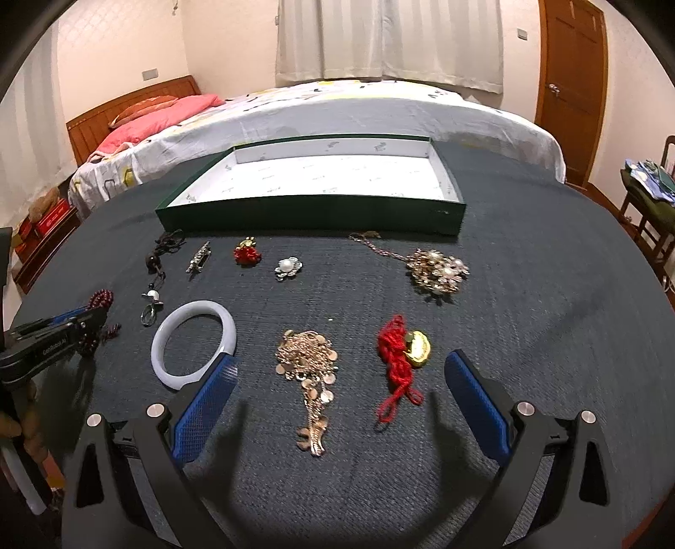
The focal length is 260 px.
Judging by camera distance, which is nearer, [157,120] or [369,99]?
[369,99]

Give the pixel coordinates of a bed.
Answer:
(338,110)

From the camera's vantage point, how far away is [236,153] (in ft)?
1.259

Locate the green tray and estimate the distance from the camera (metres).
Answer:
[312,216], 0.220 metres

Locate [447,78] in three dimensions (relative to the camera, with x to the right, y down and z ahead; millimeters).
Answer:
(737, -1418, 1257)

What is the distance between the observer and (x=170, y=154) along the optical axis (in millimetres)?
614

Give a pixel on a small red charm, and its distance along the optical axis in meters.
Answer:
[247, 254], 0.201 meters

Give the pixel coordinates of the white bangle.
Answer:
(192, 344)

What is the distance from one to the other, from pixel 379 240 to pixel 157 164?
0.850m

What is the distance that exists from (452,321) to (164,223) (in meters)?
0.312

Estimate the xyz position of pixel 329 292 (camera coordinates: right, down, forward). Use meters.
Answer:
(-0.008, 0.007, 0.180)

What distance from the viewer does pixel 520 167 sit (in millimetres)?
381

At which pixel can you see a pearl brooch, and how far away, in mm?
(289, 266), 192 mm

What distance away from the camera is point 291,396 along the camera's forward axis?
0.130m

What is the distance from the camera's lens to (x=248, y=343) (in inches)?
6.10

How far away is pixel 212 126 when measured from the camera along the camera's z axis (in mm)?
565

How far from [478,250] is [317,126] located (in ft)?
1.654

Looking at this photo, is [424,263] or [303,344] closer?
[303,344]

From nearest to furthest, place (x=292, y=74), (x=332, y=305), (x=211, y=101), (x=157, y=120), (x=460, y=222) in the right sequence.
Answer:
(x=332, y=305)
(x=460, y=222)
(x=157, y=120)
(x=211, y=101)
(x=292, y=74)

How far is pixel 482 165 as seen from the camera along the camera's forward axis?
351 mm

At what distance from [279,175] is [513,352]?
0.339 metres

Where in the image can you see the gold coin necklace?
[308,359]

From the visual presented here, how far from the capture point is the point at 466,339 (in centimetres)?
14.5
